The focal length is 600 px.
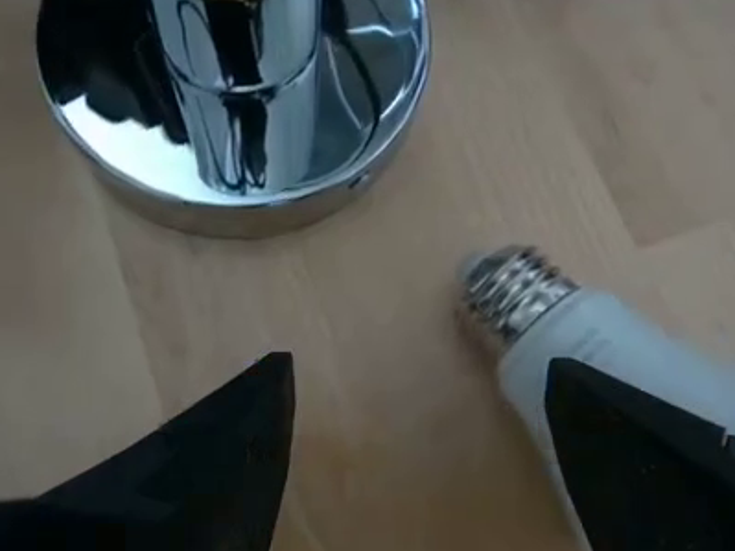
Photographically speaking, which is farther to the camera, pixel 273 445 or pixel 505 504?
pixel 505 504

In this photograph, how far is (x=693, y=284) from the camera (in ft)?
0.58

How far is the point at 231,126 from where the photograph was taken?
0.470 ft

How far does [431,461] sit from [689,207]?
0.362 feet

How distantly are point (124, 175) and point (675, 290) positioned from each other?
0.15m

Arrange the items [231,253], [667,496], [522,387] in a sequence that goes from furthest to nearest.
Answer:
[231,253] > [522,387] > [667,496]

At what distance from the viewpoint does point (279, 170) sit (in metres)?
0.14

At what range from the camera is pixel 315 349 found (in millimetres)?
162

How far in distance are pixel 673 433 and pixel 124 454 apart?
6.5cm

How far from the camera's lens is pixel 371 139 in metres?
0.15

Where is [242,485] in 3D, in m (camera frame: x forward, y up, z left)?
(0.074, -0.026, 0.015)

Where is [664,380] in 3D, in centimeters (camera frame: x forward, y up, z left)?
(12.6, -2.2, -6.2)

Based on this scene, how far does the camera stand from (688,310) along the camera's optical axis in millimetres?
174

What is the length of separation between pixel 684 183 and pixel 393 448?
0.12 metres

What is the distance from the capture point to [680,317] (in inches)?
6.82

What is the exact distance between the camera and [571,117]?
0.19 m

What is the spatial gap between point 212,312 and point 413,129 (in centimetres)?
7.8

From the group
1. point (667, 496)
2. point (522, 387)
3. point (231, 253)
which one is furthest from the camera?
point (231, 253)

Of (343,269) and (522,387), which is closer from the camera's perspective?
(522,387)

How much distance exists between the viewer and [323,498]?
0.498 feet

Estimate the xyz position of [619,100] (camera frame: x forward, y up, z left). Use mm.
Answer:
(191, 56, -80)

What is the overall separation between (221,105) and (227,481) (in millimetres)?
101
